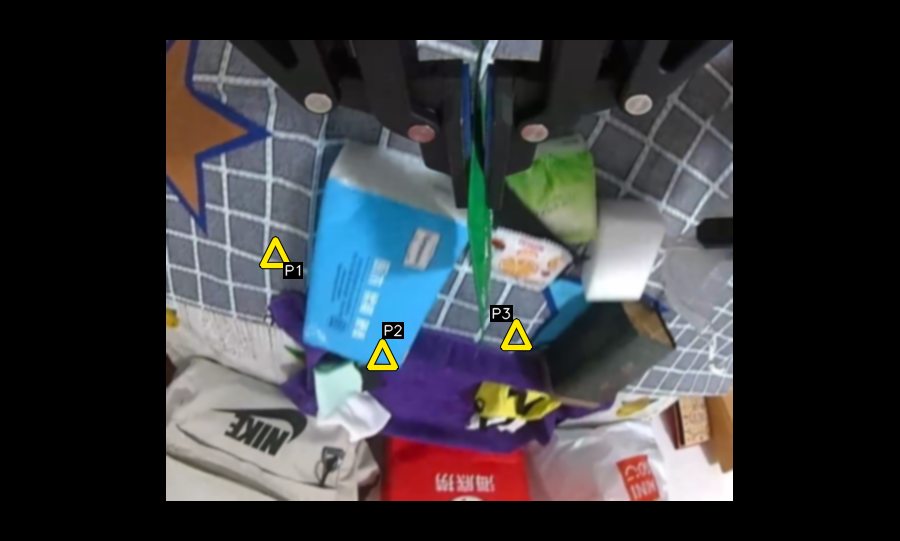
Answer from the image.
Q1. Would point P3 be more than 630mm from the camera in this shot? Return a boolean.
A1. False

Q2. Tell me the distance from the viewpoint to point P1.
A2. Approx. 257mm

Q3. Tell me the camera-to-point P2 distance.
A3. Approx. 258mm

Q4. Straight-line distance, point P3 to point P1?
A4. Approx. 241mm

